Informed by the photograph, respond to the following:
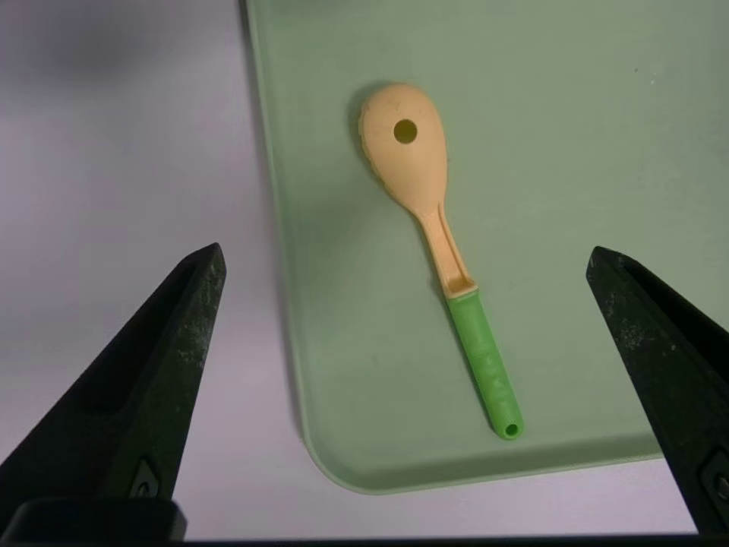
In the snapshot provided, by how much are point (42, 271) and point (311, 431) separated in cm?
14.9

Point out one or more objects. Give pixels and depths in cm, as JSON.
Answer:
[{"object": "spoon", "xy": [435, 251], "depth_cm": 22.3}, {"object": "green tray", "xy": [645, 152], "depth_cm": 23.0}]

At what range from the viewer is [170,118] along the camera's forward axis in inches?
9.03

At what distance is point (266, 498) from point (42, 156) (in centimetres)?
19.6

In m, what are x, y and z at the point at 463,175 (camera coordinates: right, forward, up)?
(0.047, 0.230, 0.046)

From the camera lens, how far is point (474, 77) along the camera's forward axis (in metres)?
0.227

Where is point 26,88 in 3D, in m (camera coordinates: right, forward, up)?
(-0.157, 0.228, 0.086)

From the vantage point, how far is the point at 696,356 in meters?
0.084

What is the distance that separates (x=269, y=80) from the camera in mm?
226

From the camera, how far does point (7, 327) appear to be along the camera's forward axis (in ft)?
0.768

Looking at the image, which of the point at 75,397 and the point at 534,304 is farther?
the point at 534,304

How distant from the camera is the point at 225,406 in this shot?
23.7 cm

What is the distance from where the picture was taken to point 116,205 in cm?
23.1

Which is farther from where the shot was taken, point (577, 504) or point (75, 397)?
point (577, 504)

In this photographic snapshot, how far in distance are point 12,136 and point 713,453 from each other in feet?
0.932

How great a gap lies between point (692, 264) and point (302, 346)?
0.629ft

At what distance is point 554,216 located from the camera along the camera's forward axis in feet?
0.758
